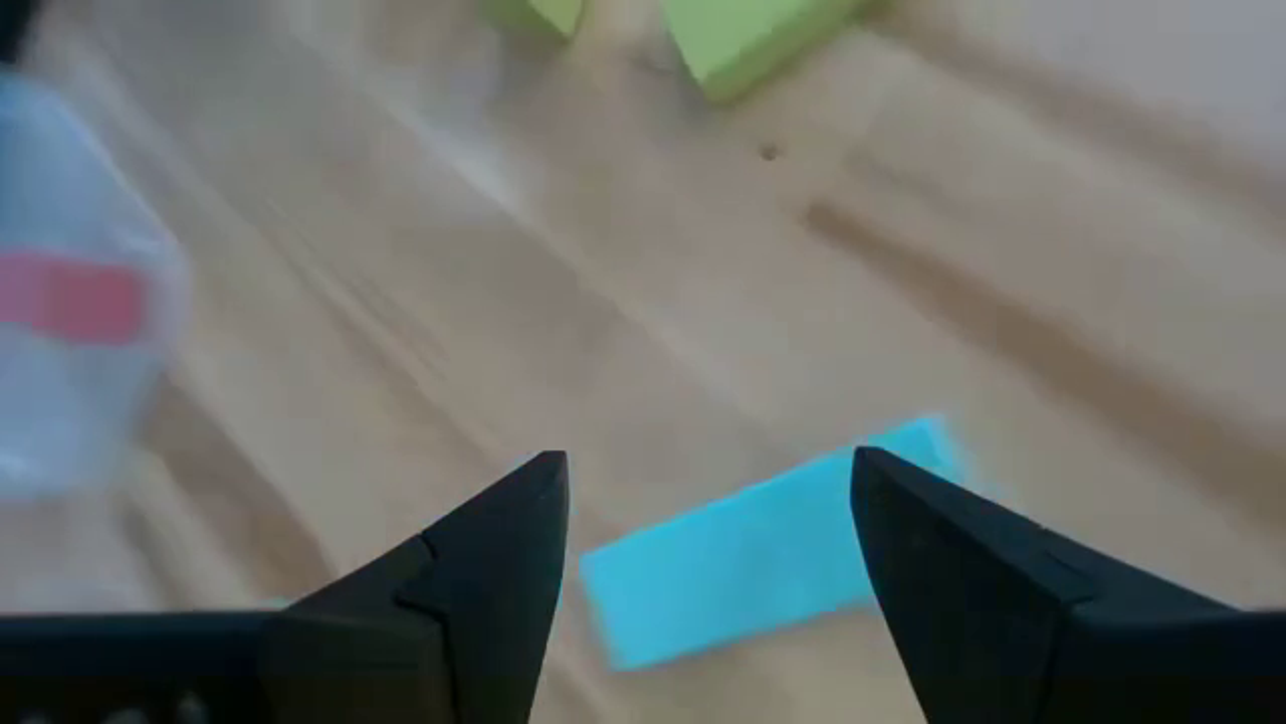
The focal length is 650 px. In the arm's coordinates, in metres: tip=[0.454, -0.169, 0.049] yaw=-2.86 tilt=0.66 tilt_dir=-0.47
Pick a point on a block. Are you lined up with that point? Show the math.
Block: pixel (774, 541)
Going straight down, the gripper lands at: (790, 460)
Offset right in the image ≈ -0.003 m
Offset up in the image ≈ -0.017 m
Image right, in the arm's axes = (cos(yaw), sin(yaw)) = (cos(-2.86), sin(-2.86)) = (-0.961, -0.278)
Image up, in the arm's axes = (-sin(yaw), cos(yaw)) = (0.278, -0.961)
Move = offset right * image right + offset up * image up = -0.003 * (-0.961, -0.278) + (-0.017) * (0.278, -0.961) = (-0.002, 0.017) m
Goal = tip + move = (0.454, -0.169) + (-0.002, 0.017) = (0.452, -0.152) m
Distance to move = sqrt((-0.002)^2 + 0.017^2) = 0.017 m
Lined up (within 0.02 m)? 0.017 < 0.02, so yes
